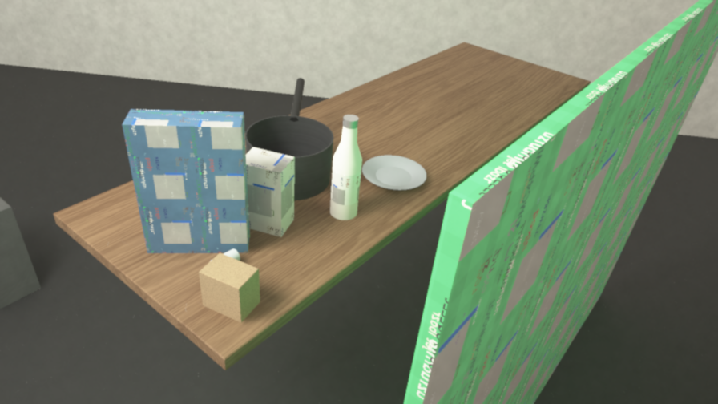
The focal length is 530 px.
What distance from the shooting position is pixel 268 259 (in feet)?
3.386

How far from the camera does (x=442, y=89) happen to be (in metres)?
1.792

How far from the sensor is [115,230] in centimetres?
106.5

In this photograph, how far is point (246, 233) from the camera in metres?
1.013

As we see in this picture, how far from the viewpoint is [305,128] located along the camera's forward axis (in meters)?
1.300

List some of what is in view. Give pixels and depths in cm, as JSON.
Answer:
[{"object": "box", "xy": [189, 179], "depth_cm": 93.1}, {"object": "bottle", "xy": [346, 172], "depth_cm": 108.4}, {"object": "pot", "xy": [296, 143], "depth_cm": 132.8}]

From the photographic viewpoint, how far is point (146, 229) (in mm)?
984

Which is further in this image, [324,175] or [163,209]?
[324,175]

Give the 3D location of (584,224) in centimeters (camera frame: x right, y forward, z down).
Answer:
(39.2, 92.1, 3.8)

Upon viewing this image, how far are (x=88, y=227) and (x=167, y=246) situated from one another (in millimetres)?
189

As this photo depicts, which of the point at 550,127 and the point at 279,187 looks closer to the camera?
the point at 550,127

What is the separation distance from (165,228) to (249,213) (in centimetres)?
16.8

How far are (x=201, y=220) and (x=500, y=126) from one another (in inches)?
38.58

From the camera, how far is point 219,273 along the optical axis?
2.870 feet

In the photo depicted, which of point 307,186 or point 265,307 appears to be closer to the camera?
point 265,307

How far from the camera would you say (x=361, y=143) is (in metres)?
1.442

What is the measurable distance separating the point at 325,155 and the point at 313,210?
0.124 meters

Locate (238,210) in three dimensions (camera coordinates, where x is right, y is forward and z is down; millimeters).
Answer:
(-223, 980, 16)
